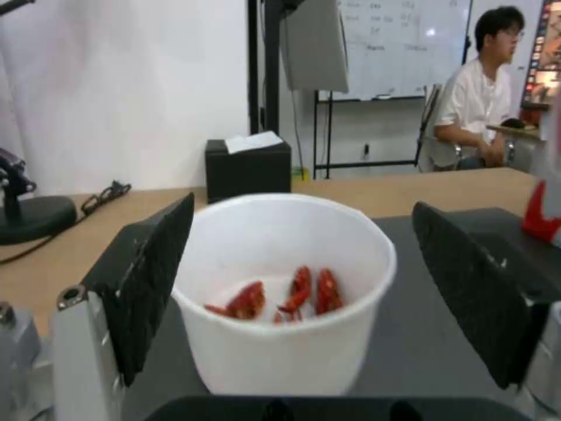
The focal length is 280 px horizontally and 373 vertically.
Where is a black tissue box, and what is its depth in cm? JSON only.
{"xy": [258, 170], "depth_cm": 67.4}
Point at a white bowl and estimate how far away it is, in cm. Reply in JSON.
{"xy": [248, 238], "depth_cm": 39.8}
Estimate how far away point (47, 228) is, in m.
0.53
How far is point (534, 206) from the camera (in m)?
0.52
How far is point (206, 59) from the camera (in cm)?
71.3
